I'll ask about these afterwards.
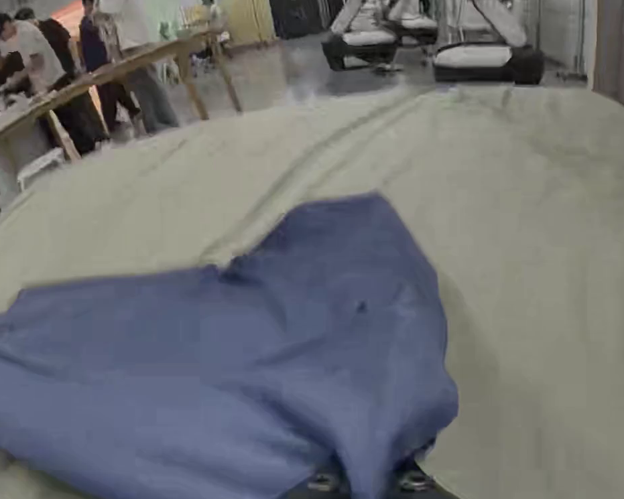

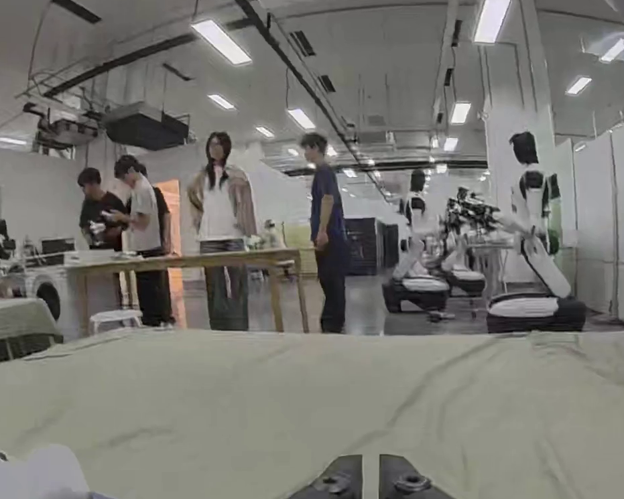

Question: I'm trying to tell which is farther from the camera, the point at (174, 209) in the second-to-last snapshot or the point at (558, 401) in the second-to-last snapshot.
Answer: The point at (174, 209) in the second-to-last snapshot is the more distant one.

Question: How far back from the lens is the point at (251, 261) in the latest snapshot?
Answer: Looks like 215.1cm.

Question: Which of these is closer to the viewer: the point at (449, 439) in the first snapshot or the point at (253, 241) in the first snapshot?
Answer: The point at (449, 439) in the first snapshot is closer to the camera.

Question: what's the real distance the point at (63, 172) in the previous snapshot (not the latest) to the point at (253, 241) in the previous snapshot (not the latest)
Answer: My estimate is 116.2cm.

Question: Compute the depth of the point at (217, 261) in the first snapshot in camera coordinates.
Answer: Depth: 47.1cm.

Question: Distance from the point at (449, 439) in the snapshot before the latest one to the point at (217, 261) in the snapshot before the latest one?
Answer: ~34.2cm

